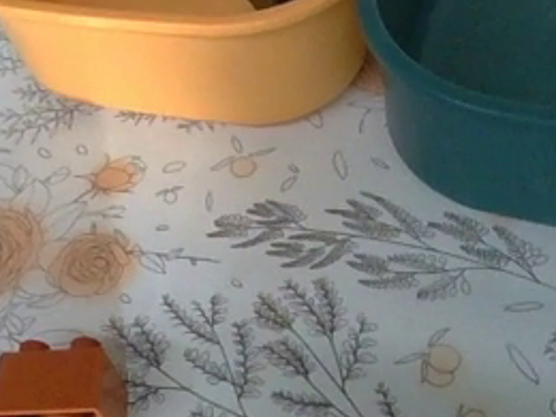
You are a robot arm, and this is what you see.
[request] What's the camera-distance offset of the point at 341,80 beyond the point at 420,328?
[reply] ~4.2 cm
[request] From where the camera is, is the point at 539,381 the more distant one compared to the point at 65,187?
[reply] no
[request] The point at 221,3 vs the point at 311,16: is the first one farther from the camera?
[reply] yes
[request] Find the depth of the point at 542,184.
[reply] ~24.6 cm
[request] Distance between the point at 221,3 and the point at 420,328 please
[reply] ~16.8 cm
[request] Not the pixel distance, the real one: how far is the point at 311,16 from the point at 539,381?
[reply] ~12.7 cm
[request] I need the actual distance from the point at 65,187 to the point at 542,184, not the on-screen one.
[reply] ~16.7 cm
